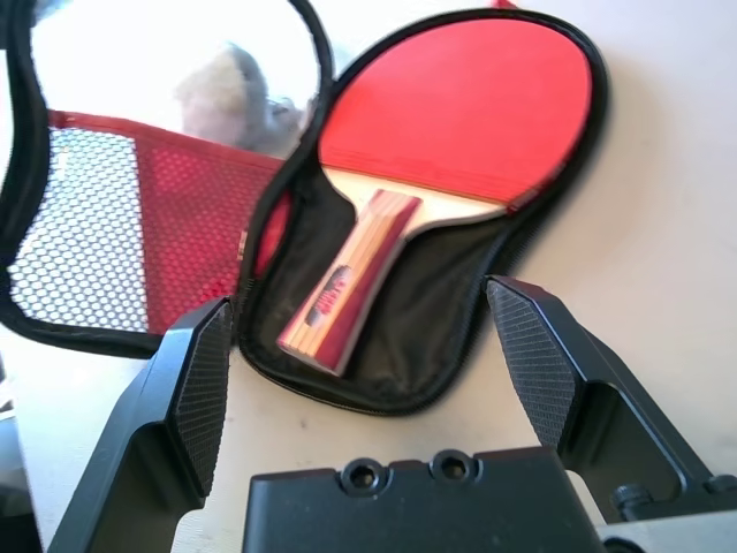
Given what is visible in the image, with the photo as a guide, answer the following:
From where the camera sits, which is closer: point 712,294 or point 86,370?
point 712,294

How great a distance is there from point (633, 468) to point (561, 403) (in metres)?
0.016

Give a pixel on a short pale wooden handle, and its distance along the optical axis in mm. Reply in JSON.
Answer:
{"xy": [348, 280], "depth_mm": 215}

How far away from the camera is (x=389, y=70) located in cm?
28.7

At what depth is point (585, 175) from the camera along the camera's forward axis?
221 millimetres

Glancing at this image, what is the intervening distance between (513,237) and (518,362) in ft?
0.400

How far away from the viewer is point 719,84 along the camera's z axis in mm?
216

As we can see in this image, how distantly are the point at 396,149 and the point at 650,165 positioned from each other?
0.125 m

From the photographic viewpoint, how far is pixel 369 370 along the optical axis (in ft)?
0.706

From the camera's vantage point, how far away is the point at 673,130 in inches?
8.43

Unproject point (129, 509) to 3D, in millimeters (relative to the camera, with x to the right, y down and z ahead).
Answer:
(-36, 36, 70)

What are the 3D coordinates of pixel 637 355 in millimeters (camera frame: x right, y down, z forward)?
(110, 32, 179)

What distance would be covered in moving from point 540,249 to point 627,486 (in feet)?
0.520

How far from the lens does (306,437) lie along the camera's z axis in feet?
0.731

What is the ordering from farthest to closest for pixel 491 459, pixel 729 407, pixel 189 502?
pixel 729 407 → pixel 189 502 → pixel 491 459

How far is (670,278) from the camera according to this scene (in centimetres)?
18.7

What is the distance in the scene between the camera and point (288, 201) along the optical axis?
27.3cm

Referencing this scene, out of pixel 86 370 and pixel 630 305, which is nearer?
pixel 630 305
